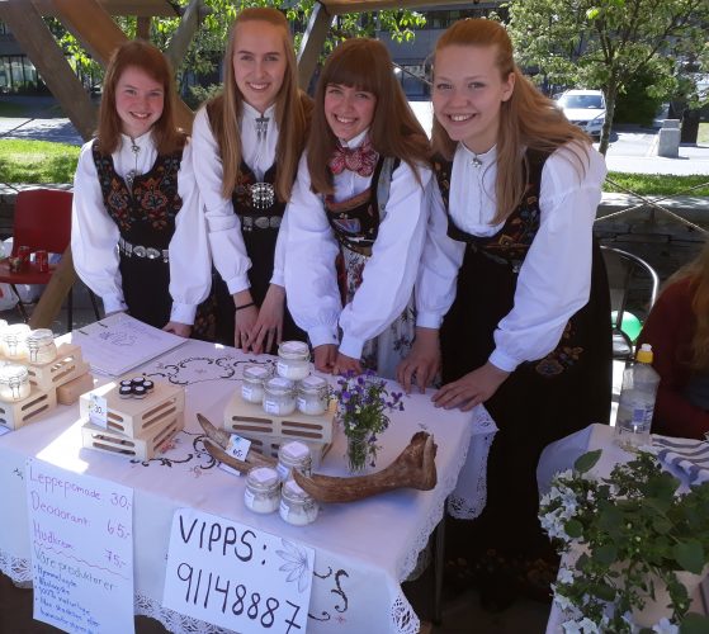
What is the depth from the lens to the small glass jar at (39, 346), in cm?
160.6
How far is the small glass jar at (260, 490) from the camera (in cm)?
129.2
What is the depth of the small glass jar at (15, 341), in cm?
164.3
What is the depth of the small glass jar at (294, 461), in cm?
133.3
